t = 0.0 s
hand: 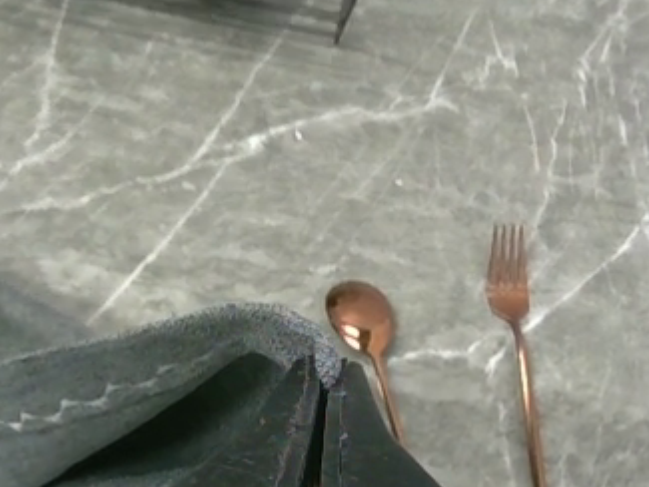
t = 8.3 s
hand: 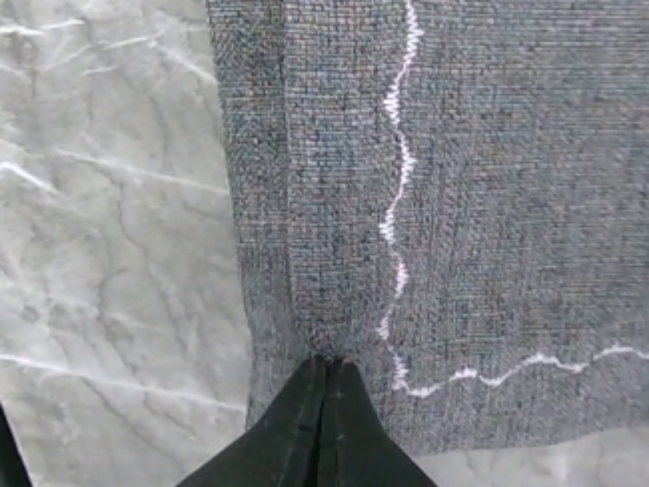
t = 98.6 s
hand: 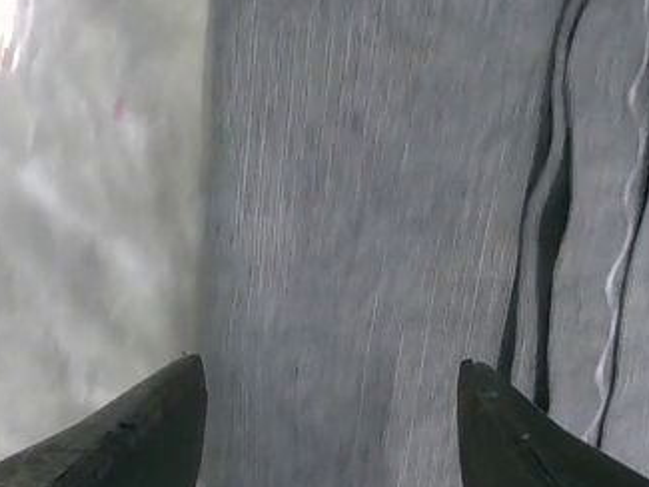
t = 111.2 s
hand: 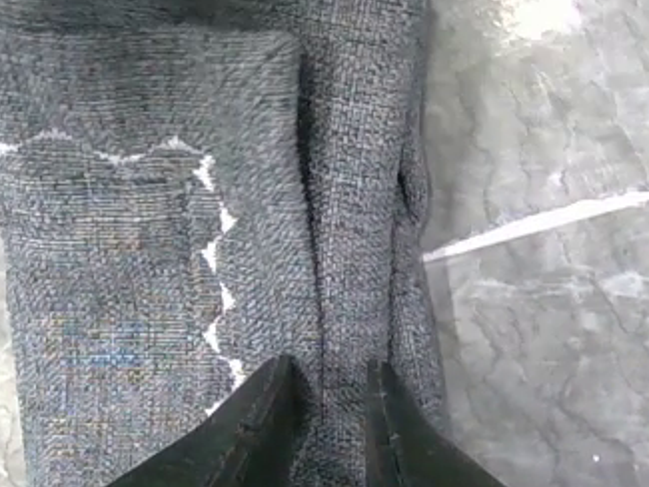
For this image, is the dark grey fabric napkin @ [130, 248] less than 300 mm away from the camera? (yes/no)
yes

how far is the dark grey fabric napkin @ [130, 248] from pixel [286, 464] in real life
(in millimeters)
roughly 49 mm

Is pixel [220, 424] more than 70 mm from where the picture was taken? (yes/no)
yes

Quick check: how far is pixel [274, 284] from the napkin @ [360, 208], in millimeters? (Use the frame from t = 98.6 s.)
roughly 28 mm

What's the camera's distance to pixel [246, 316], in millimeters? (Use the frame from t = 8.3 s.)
roughly 168 mm

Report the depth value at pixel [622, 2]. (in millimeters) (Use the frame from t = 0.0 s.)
roughly 638 mm

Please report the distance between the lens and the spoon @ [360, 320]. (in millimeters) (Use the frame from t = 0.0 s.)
roughly 486 mm

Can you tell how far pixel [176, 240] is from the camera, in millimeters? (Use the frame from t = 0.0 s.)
roughly 504 mm

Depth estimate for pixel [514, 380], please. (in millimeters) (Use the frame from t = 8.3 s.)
roughly 170 mm

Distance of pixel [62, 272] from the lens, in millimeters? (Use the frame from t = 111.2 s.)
roughly 149 mm

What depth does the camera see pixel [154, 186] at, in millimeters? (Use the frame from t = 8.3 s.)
roughly 158 mm

